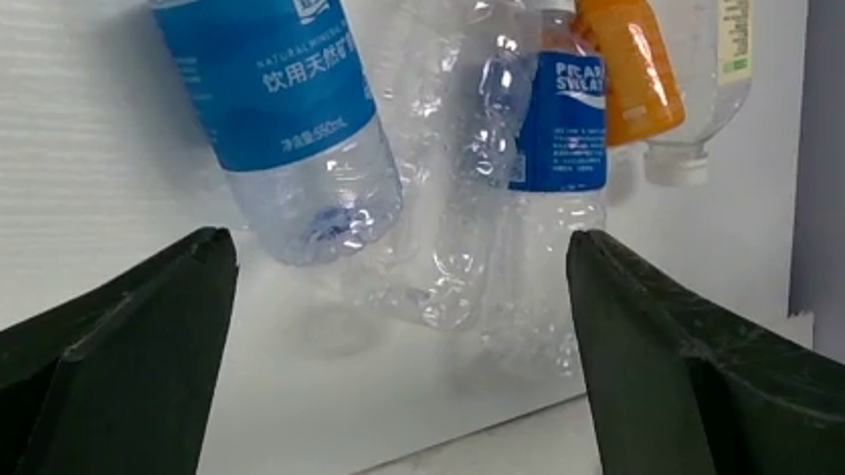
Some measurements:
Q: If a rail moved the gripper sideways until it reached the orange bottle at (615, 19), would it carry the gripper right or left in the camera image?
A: right
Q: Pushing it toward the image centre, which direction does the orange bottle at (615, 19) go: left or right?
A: left
